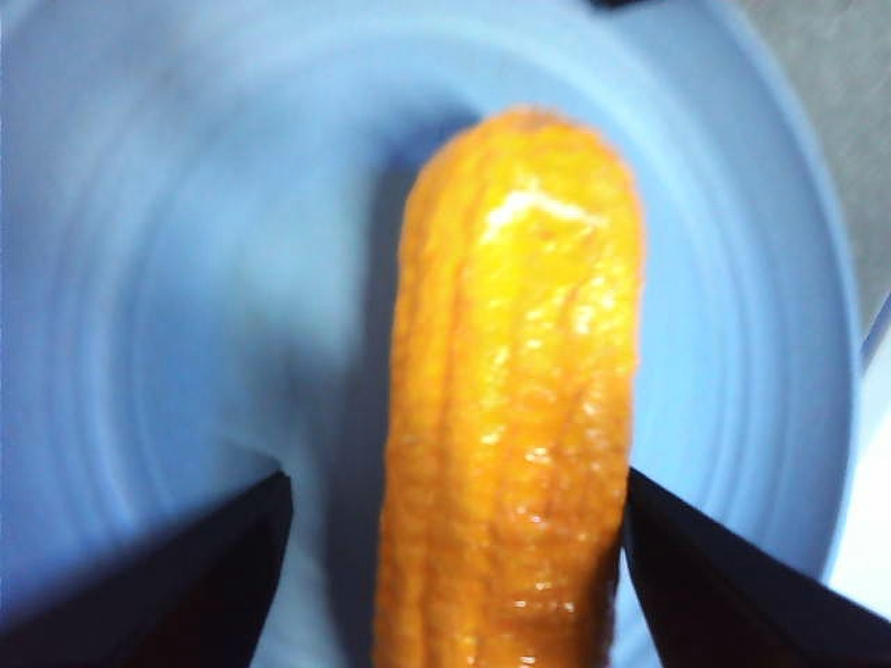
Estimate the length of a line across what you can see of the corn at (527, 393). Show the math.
True size ≈ 4.4 cm
Endpoints: (390, 384), (633, 400)
Size in the image = sqrt((633 - 390)^2 + (400 - 384)^2) = 244 px
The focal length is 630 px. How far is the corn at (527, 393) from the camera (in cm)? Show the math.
Distance from the camera = focal length * true size / size in the image = 630 * 4.4 / 244 = 11.4 cm
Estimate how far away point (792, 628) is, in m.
0.071
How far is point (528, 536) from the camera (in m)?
0.104
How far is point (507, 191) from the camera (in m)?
0.107
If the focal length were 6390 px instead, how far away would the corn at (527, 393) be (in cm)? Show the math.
Distance from the camera = focal length * true size / size in the image = 6390 * 4.4 / 244 = 115.2 cm
